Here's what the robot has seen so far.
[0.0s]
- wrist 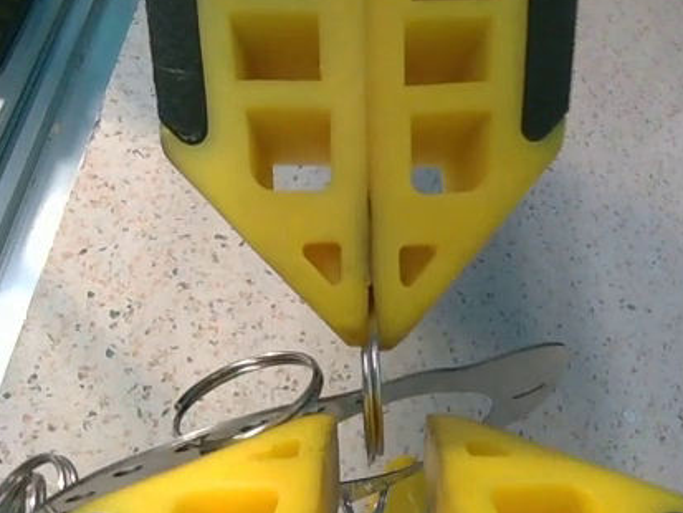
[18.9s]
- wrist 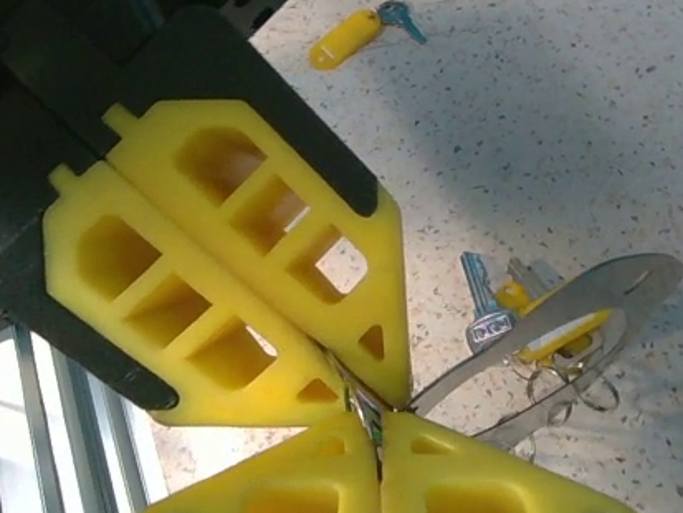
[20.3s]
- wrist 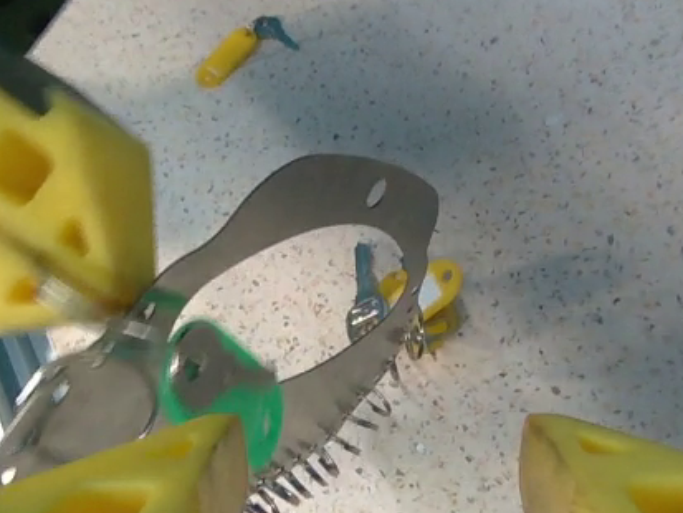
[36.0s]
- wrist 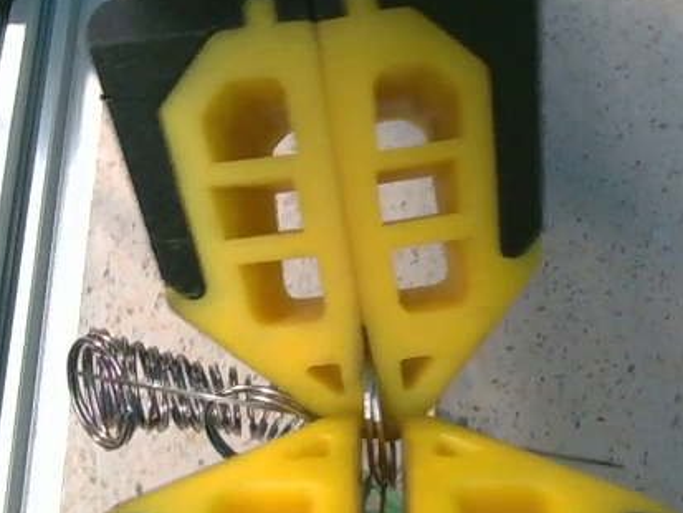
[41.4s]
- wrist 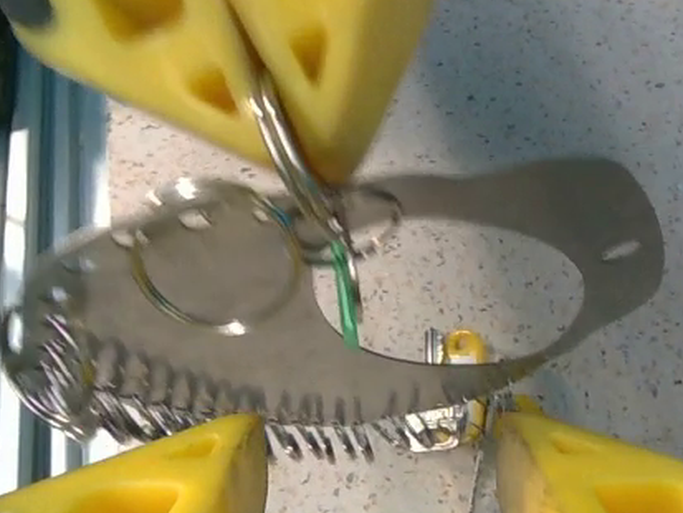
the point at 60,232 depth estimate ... 317 millimeters.
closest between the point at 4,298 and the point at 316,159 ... The point at 316,159.
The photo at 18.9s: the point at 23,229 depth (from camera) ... 91 millimeters.
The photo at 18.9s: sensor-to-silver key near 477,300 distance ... 280 millimeters.
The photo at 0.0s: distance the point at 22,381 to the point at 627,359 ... 284 millimeters.
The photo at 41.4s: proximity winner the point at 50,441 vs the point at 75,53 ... The point at 75,53.
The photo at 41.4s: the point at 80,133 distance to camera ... 341 millimeters.
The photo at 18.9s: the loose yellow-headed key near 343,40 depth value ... 366 millimeters.
